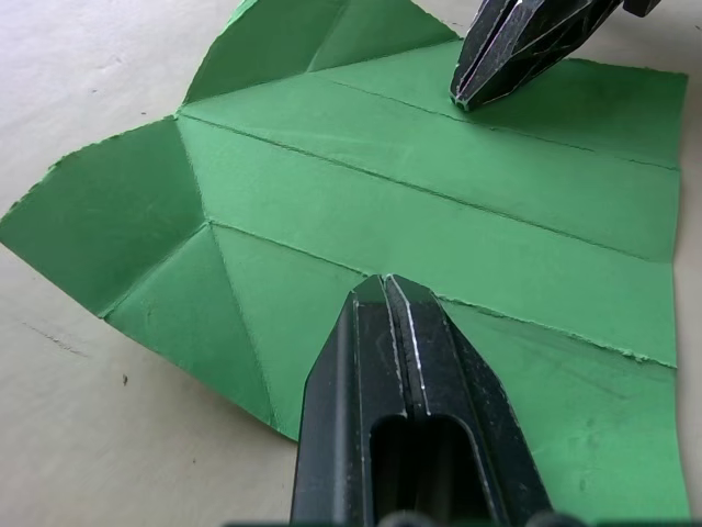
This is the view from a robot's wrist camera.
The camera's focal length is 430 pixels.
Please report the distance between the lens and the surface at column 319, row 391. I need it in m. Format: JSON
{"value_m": 0.063}
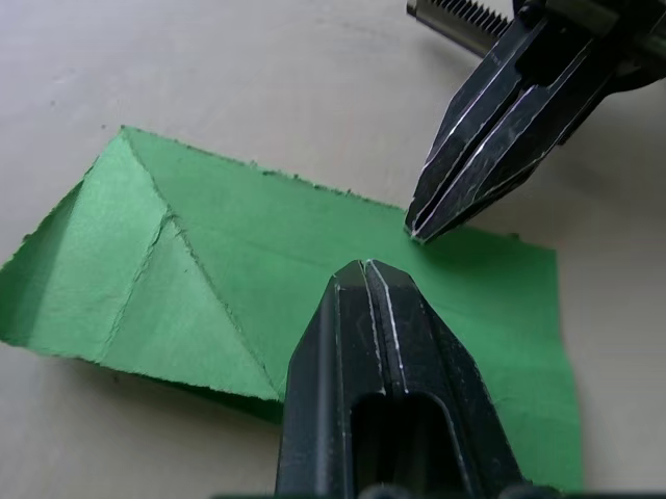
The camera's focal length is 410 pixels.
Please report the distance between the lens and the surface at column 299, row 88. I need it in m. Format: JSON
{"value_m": 0.156}
